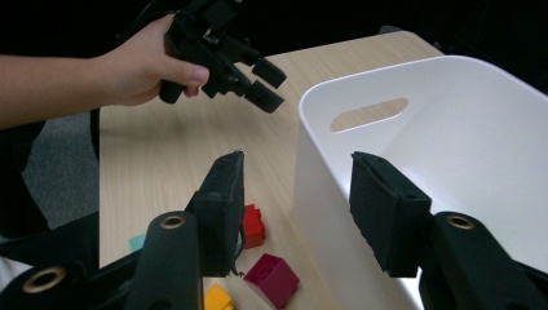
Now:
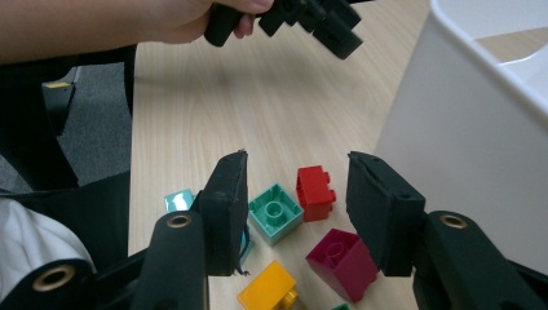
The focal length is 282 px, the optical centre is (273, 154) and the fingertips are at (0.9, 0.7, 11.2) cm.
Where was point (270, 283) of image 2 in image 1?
[212, 300]
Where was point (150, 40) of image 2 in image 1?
[111, 104]
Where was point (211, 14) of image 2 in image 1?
[162, 83]
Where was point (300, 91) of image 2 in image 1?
[244, 135]
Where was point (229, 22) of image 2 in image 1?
[178, 87]
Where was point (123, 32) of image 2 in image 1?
[87, 102]
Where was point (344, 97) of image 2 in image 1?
[280, 139]
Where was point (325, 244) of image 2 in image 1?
[258, 266]
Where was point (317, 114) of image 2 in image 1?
[257, 156]
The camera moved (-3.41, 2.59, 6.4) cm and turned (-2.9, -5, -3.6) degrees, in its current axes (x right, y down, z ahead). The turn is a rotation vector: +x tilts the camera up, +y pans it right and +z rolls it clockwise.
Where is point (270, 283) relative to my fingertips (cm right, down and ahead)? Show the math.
In image 1: (212, 300)
Lens distortion: small
Without the rotation = (212, 300) rotated by (2.9, 5, 3.6) degrees = (230, 277)
Disparity in x = 230 − 270 = -40 px
Pixels from centre = 230 − 273 = -43 px
Depth = (focal length × move right − pixels from centre × move ahead) ÷ disparity = (282 × (-3.41) − (-43) × 6.4) ÷ (-40) = (-961.62 − (-275.2)) ÷ (-40) = -686.42 ÷ (-40) = 17.2 cm
Right of the camera = (x − centre x) × depth ÷ focal length = (270 − 273) × 17.2 ÷ 282 = -0.2 cm
Down from the camera = (y − centre y) × depth ÷ focal length = (283 − 154) × 17.2 ÷ 282 = 7.9 cm
Offset = (right, down, depth) − fingertips = (-0.2, 7.9, 17.2) − (0.9, 0.7, 11.2) = (-1.1, 7.2, 6.0) cm
If I closed now, would that point be between the fingertips? no
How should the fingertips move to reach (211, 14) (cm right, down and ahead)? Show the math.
In image 1: (162, 83)
Lens distortion: small
Without the rotation = (162, 83) rotated by (2.9, 5, 3.6) degrees = (193, 64)
Disparity in y = 64 − 14 = 50 px
Pixels from centre = 64 − 154 = -90 px
Depth = (focal length × move down − pixels from centre × move ahead) ÷ disparity = (282 × 2.59 − (-90) × 6.4) ÷ 50 = (730.38 − (-576)) ÷ 50 = 1306.38 ÷ 50 = 26.1 cm
Right of the camera = (x − centre x) × depth ÷ focal length = (211 − 273) × 26.1 ÷ 282 = -5.7 cm
Down from the camera = (y − centre y) × depth ÷ focal length = (14 − 154) × 26.1 ÷ 282 = -13.0 cm
Offset = (right, down, depth) − fingertips = (-5.7, -13.0, 26.1) − (0.9, 0.7, 11.2) = (-6.6, -13.7, 14.9) cm
If I closed now, would that point be between the fingertips? no
